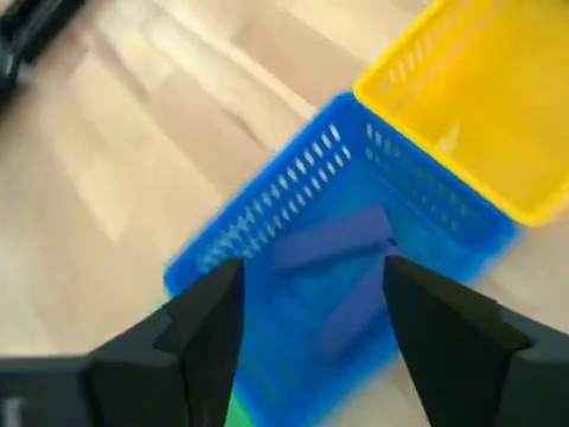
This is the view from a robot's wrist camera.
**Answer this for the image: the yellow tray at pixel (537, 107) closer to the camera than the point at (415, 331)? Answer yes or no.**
No.

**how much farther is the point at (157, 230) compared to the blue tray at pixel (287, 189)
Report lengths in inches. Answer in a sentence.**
Depth-wise, the point at (157, 230) exceeds the blue tray at pixel (287, 189) by 2.4 inches.

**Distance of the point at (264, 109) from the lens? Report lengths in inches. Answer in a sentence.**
Measured from the camera, the point at (264, 109) is 11.6 inches away.

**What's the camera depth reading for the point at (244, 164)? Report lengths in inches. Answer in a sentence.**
The range from the camera to the point at (244, 164) is 11.3 inches.

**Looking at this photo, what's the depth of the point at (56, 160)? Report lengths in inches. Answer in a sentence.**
The point at (56, 160) sits 13.9 inches from the camera.

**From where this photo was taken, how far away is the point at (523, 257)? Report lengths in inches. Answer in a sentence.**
The camera depth at the point at (523, 257) is 8.5 inches.

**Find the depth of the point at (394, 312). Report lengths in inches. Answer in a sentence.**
Looking through the camera, the point at (394, 312) is about 4.0 inches away.

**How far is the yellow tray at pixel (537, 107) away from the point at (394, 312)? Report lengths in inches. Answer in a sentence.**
A straight line from the yellow tray at pixel (537, 107) to the point at (394, 312) would be 7.8 inches long.

